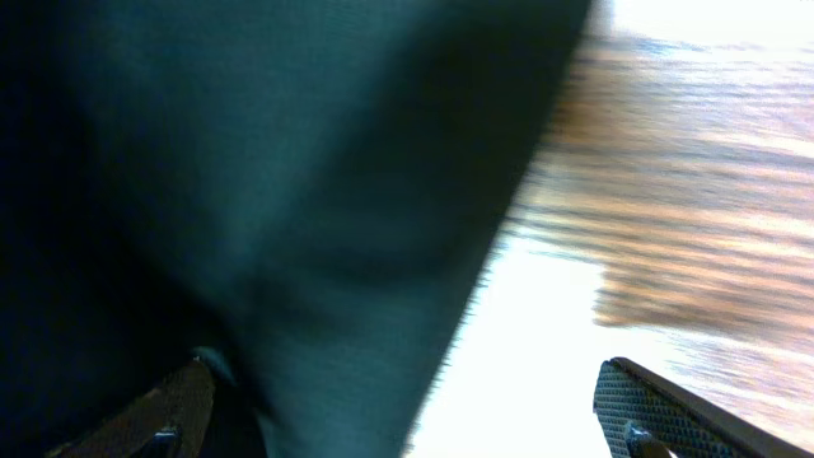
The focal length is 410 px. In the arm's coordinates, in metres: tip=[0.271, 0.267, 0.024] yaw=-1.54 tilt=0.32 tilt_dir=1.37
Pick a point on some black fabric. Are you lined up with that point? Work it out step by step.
Black fabric: pixel (267, 150)
Where the gripper would land: (436, 307)
Gap right in the image ~ -0.051 m
Gap up in the image ~ 0.045 m
Image right, in the arm's axes = (cos(yaw), sin(yaw)) = (cos(-1.54), sin(-1.54)) = (0.031, -1.000)
Image up, in the arm's axes = (-sin(yaw), cos(yaw)) = (1.000, 0.031)
Move = gap right * image right + gap up * image up = -0.051 * (0.031, -1.000) + 0.045 * (1.000, 0.031) = (0.043, 0.052) m
New position = tip + move = (0.271, 0.267) + (0.043, 0.052) = (0.314, 0.319) m
Distance to move = sqrt(0.043**2 + 0.052**2) = 0.067 m
Lined up (within 0.02 m)? 0.067 >= 0.02, so no
